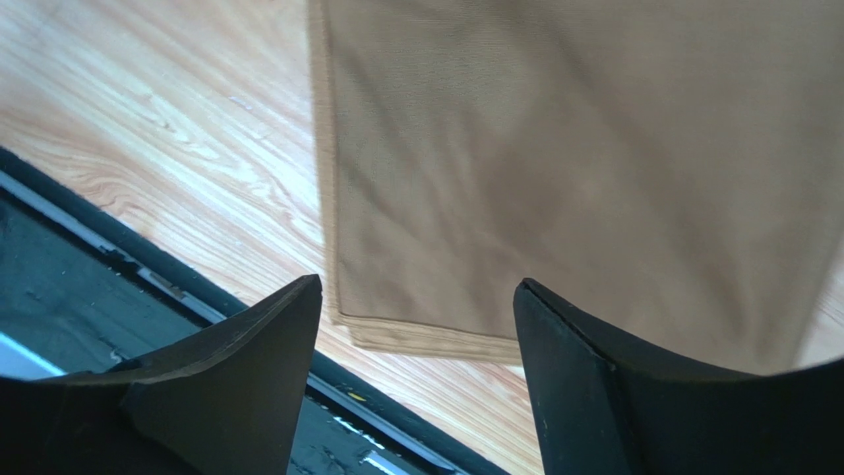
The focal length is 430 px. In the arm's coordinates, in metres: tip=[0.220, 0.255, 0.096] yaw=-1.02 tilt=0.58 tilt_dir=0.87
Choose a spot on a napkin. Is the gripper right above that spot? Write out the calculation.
Napkin: pixel (595, 169)
Spot straight below the gripper: (448, 216)
Gap right in the image: about 0.071 m
Gap up in the image: about 0.028 m
Image right, in the arm's axes = (cos(yaw), sin(yaw)) = (cos(-1.02), sin(-1.02)) = (0.523, -0.852)
Image up, in the arm's axes = (-sin(yaw), cos(yaw)) = (0.852, 0.523)
Move = gap right * image right + gap up * image up = 0.071 * (0.523, -0.852) + 0.028 * (0.852, 0.523) = (0.061, -0.046) m
New position = tip + move = (0.220, 0.255) + (0.061, -0.046) = (0.281, 0.209) m
Distance to move = sqrt(0.061^2 + (-0.046)^2) = 0.076 m
Lined up (within 0.02 m)? 0.076 >= 0.02, so no
